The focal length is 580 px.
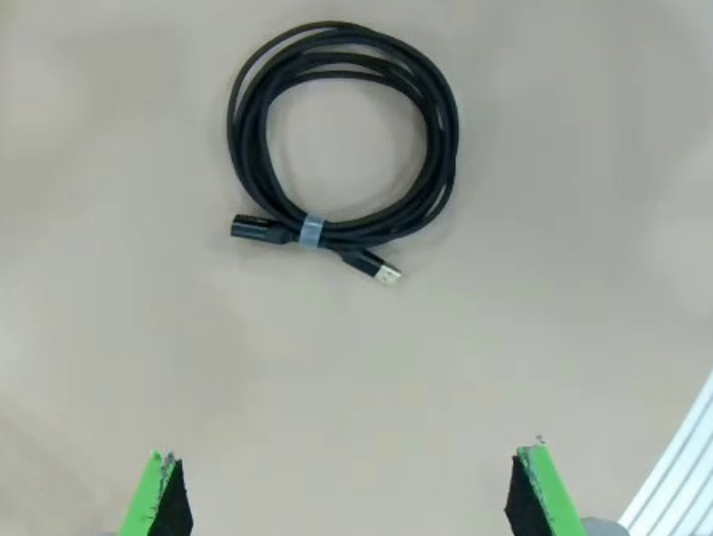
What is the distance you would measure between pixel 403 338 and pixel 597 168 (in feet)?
0.562

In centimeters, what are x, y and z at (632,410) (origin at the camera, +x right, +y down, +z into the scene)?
(19.2, 9.6, 36.2)

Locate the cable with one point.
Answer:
(342, 136)

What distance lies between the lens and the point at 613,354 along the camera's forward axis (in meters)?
0.360

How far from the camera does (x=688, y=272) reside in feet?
1.198

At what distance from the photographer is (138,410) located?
0.335 meters

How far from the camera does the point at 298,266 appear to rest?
34.4 centimetres

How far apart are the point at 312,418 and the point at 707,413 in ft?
1.442

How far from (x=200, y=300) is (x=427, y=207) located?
0.146 meters

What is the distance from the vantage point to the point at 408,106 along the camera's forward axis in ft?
1.147

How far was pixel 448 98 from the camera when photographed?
1.100 feet

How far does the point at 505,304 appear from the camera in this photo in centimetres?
35.4

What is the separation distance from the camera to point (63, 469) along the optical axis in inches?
13.02

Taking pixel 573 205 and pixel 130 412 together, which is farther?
pixel 573 205

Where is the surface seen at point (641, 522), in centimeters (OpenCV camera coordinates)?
(30.2, 26.1, 51.4)

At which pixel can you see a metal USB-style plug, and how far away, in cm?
(386, 274), 34.3 cm

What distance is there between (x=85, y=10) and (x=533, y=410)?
15.67 inches
